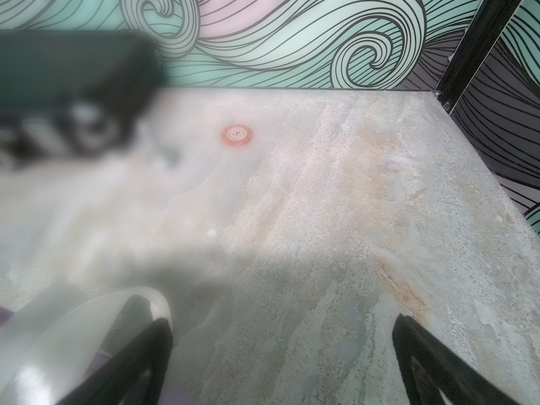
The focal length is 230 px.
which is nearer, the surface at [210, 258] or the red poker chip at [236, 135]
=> the surface at [210, 258]
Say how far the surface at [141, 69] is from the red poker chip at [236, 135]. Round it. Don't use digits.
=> fifteen centimetres
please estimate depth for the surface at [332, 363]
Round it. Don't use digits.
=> sixteen centimetres
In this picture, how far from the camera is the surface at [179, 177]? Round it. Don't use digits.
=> twenty-six centimetres
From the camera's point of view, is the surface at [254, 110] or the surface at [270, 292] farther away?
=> the surface at [254, 110]
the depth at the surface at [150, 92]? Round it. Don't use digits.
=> thirty-four centimetres
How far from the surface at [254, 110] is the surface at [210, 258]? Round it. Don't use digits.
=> twenty-three centimetres
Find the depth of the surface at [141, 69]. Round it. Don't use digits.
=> thirty-one centimetres
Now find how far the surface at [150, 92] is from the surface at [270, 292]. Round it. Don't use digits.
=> thirty-two centimetres
